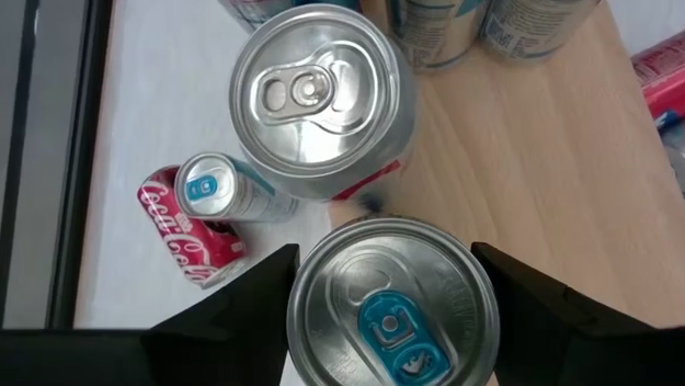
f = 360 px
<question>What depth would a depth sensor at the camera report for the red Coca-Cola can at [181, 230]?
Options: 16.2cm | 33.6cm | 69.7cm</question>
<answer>33.6cm</answer>
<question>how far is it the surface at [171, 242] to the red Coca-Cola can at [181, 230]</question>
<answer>1.7cm.</answer>
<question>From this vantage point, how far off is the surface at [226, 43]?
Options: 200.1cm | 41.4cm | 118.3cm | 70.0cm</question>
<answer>41.4cm</answer>
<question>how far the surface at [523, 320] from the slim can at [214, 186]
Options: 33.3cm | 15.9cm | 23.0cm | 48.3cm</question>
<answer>23.0cm</answer>
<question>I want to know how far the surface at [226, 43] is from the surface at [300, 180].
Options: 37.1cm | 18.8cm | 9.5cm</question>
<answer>37.1cm</answer>
